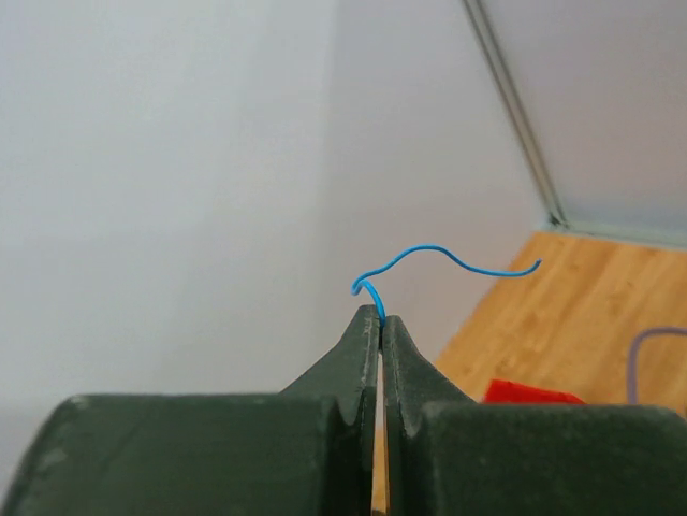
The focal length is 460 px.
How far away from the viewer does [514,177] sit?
101.6 cm

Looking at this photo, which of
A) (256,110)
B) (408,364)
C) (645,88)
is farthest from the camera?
(645,88)

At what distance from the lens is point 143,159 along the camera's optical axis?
24.25 inches

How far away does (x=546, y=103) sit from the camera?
0.908 m

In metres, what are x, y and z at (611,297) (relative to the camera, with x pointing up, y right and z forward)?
(-0.074, 0.507, 0.831)

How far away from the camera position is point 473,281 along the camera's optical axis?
99.3 centimetres

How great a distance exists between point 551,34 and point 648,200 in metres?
0.387

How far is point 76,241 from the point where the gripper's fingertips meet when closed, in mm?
559

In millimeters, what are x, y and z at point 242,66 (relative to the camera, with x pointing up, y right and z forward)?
(267, -139, 660)

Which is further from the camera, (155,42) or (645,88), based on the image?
(645,88)

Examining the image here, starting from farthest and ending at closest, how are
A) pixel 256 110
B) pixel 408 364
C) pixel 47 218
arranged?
pixel 256 110 → pixel 47 218 → pixel 408 364

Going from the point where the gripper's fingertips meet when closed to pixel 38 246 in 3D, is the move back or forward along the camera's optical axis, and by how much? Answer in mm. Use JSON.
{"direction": "forward", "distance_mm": 424}

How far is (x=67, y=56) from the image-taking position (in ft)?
1.812

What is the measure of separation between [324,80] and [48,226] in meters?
0.429

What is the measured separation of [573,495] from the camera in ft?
0.095

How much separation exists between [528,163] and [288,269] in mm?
623

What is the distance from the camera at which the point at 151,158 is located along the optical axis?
62.1cm

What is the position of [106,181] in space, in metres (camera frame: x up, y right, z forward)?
(0.095, -0.290, 0.598)

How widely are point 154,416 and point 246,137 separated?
2.246 ft

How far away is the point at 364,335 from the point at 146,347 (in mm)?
619

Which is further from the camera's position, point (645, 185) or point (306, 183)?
point (645, 185)

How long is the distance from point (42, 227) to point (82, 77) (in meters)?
0.180

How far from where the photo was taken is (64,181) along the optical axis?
574 millimetres

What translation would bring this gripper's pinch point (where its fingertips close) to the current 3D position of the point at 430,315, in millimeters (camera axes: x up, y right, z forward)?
(-98, 169, 795)

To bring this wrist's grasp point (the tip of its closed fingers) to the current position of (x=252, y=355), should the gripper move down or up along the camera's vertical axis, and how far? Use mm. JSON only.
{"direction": "down", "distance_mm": 134}

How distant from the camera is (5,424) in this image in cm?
58.9

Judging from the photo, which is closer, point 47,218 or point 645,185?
point 47,218
